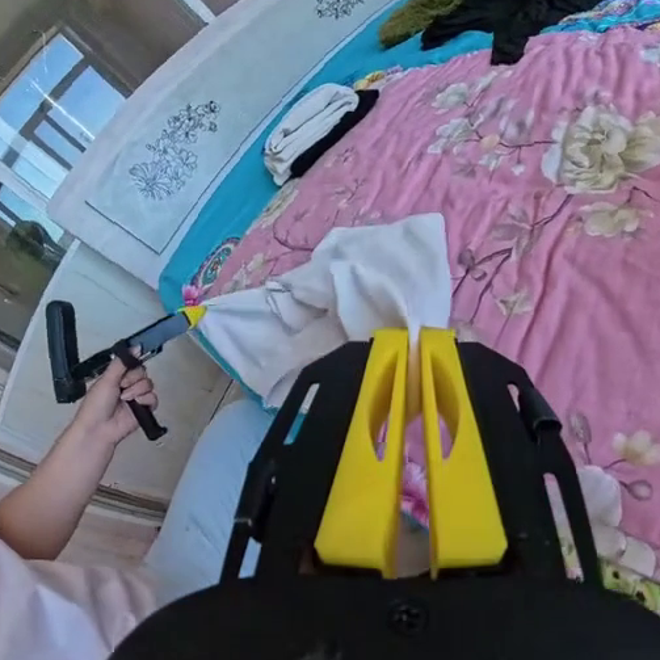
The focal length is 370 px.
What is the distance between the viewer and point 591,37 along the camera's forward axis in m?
0.400

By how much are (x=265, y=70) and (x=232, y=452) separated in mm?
1297

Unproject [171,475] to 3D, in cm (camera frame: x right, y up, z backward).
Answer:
(-71.6, -61.9, -151.1)

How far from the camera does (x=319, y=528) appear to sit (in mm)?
64

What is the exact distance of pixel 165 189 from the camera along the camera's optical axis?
1.119m

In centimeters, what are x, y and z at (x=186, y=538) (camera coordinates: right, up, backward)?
(-18.7, -25.1, -40.8)

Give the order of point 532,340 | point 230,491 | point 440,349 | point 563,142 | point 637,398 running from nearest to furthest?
1. point 440,349
2. point 637,398
3. point 532,340
4. point 563,142
5. point 230,491

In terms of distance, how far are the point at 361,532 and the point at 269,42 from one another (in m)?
1.569

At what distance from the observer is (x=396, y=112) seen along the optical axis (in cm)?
66.0

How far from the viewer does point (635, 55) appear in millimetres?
314

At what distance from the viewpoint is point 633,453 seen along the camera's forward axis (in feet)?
0.604

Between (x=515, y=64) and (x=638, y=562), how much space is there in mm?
714

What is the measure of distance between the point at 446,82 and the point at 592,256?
53.2cm

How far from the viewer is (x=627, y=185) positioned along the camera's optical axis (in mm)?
268

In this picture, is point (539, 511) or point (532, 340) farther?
point (532, 340)

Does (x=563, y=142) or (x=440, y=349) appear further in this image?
(x=563, y=142)

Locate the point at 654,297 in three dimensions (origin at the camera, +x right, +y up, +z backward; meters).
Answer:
(0.247, 0.027, -0.212)

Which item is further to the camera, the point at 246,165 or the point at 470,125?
the point at 246,165

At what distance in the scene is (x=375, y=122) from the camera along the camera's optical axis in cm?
69.9

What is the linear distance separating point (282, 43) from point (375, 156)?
3.254ft

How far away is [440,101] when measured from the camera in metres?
0.576

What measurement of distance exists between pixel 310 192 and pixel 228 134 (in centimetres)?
67.1

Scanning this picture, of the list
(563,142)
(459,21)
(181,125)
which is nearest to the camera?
(563,142)
